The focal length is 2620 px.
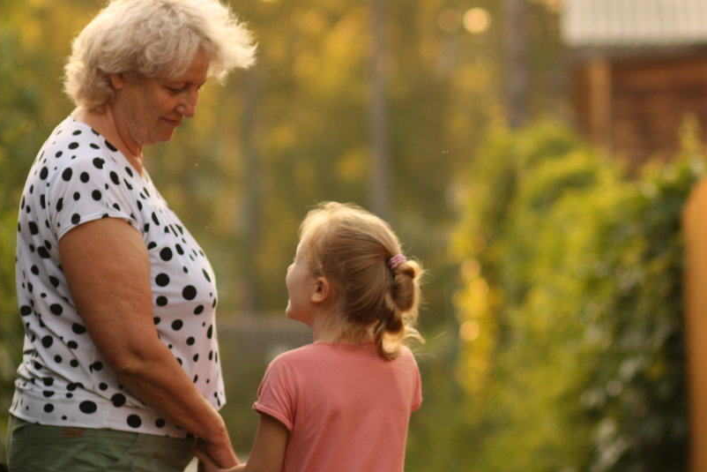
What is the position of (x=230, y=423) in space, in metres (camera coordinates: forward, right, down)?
(37.41, -1.76, 2.67)

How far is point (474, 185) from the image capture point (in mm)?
24510

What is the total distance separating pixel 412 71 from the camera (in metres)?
78.2

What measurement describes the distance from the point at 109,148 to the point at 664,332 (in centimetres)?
740

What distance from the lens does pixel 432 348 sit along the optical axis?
120 ft

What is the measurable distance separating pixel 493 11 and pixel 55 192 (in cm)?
7337

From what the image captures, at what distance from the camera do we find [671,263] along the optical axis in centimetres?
1275

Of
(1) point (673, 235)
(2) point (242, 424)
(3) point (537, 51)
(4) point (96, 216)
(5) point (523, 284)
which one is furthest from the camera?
(3) point (537, 51)

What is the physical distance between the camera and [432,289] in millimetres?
51817

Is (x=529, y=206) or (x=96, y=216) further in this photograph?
(x=529, y=206)

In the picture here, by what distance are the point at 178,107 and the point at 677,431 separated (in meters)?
7.32

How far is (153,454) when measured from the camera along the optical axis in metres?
5.43

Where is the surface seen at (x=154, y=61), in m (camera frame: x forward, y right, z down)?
(5.47, -0.42, -0.36)

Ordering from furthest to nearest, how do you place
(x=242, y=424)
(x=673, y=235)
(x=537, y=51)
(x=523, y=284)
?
(x=537, y=51) → (x=242, y=424) → (x=523, y=284) → (x=673, y=235)

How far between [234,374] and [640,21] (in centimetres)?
1297

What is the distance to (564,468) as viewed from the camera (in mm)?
13810

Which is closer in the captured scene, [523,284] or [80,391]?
[80,391]

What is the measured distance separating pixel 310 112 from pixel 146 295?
240ft

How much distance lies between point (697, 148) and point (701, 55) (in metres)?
20.0

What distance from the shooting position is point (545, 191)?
19.1 m

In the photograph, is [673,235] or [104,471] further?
[673,235]

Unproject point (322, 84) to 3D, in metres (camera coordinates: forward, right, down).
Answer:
(77.57, -0.93, -4.48)

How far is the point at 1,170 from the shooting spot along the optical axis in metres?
16.0
